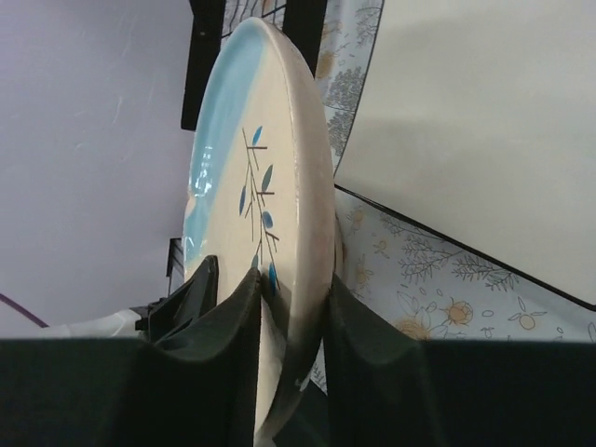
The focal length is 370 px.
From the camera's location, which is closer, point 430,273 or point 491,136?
point 491,136

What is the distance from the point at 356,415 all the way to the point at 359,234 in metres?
0.301

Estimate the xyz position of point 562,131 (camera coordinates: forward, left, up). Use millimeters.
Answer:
(186, -136, 49)

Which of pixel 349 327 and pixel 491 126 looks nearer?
pixel 349 327

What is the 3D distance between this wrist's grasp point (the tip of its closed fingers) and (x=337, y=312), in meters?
0.055

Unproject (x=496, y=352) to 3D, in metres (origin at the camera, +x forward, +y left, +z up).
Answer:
(0.033, -0.018, -0.011)

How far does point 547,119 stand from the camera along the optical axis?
0.192m

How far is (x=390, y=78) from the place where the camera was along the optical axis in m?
0.281

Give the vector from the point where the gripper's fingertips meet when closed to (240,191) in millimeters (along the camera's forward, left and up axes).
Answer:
(41, 29, 38)

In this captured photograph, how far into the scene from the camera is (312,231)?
0.111 m

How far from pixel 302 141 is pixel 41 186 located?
2.464 feet

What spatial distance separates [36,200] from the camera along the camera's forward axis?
68.7cm

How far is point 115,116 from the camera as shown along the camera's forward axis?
2.351 feet

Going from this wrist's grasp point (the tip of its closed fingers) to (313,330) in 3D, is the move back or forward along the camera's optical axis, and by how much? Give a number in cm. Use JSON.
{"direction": "back", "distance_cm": 3.5}

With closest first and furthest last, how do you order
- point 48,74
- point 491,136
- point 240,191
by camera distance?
point 240,191 < point 491,136 < point 48,74

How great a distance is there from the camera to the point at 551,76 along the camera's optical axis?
0.190m

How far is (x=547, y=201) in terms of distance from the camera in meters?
0.190

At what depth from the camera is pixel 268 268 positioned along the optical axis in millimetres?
141

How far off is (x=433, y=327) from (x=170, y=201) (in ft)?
2.224

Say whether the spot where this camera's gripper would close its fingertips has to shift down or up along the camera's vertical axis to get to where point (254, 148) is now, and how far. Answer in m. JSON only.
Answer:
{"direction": "up", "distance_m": 0.056}

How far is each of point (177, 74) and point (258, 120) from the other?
0.684 metres

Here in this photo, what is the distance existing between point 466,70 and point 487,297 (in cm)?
15.3

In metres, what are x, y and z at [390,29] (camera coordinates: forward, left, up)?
(0.281, -0.071, 0.153)

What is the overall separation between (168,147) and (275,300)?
2.423ft

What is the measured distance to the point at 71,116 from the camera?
2.223 feet

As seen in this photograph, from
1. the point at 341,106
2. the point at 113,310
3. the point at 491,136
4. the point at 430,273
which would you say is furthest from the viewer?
the point at 113,310

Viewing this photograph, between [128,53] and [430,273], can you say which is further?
[128,53]
